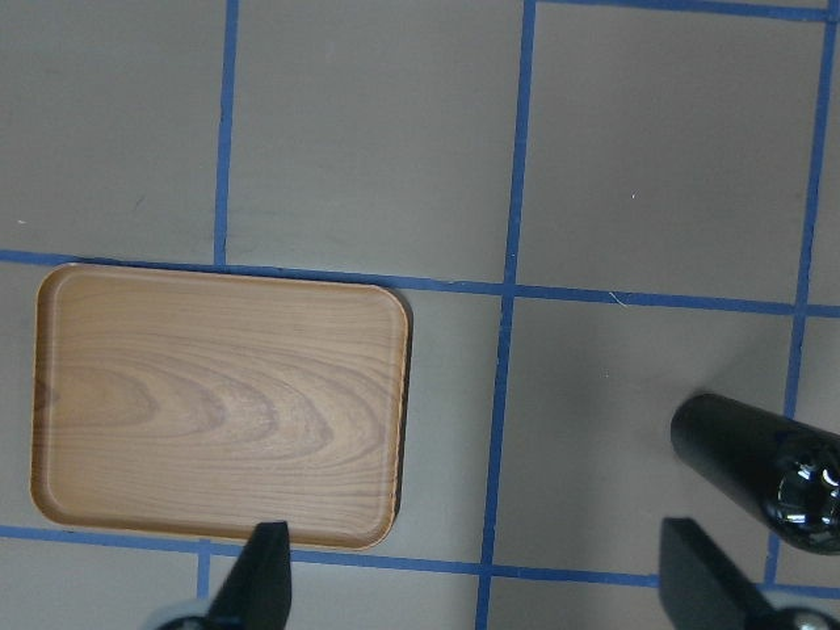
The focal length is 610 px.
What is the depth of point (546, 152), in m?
0.501
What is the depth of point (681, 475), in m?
0.518
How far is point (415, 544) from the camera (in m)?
0.523
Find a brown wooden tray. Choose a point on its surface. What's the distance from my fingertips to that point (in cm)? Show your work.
Where the fingertips would meet: at (470, 535), depth ≈ 16.0 cm
Brown wooden tray: at (211, 403), depth ≈ 51.7 cm
Forward = object depth - fingertip depth = 51.7 - 16.0 = 35.7 cm
Right of the fingertips ≈ -19.2 cm
Down from the fingertips ≈ 1.6 cm
Distance = sqrt(forward^2 + right^2 + down^2) = sqrt(35.7^2 + (-19.2)^2 + 1.6^2) = 40.6 cm
